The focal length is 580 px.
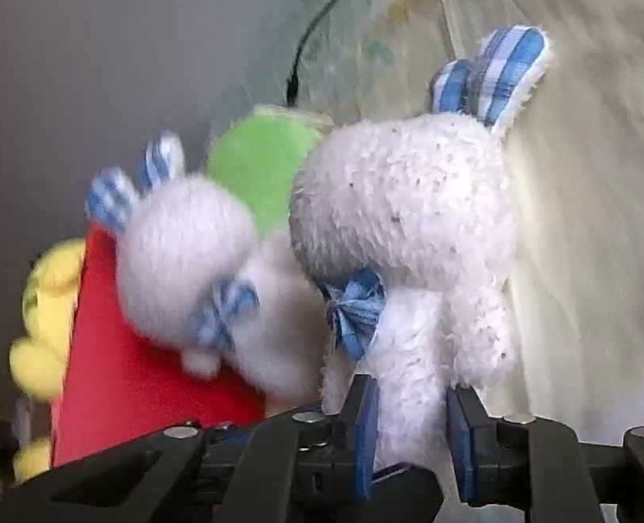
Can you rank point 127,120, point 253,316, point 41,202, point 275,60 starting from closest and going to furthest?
point 253,316 < point 275,60 < point 127,120 < point 41,202

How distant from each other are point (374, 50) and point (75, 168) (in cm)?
76.7

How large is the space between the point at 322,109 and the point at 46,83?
593 mm

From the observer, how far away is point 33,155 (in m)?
0.929

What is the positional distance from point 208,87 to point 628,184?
0.741 m

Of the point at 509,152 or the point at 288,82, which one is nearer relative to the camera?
the point at 509,152

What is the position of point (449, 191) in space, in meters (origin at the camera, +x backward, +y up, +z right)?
(-0.132, 0.016, 0.029)

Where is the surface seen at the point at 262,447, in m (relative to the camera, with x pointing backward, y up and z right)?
(-0.087, -0.028, -0.010)

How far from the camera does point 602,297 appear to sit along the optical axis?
146mm

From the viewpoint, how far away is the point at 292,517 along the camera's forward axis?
0.069 m

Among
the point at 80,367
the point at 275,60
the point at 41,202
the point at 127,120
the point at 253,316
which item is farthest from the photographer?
the point at 41,202

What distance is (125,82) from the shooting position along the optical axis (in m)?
0.798

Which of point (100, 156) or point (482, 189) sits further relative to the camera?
point (100, 156)

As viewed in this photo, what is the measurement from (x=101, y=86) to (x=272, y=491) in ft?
2.786

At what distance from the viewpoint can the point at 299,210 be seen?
15.3 centimetres

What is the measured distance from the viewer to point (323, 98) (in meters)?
0.410

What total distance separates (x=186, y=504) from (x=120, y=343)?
0.916 ft

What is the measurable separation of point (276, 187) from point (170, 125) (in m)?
0.623

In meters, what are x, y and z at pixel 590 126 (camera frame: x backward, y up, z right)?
(-0.166, 0.042, 0.082)

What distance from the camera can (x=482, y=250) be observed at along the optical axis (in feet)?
0.431

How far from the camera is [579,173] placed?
166 mm

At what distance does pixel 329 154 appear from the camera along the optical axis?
0.151 meters

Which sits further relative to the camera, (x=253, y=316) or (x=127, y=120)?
(x=127, y=120)
